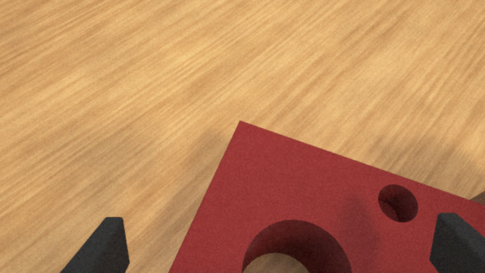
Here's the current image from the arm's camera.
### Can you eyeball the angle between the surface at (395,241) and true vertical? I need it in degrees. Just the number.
90

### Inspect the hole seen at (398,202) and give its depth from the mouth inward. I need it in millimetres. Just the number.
22

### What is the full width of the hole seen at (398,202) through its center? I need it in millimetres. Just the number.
19

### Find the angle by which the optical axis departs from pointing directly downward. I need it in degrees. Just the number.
30

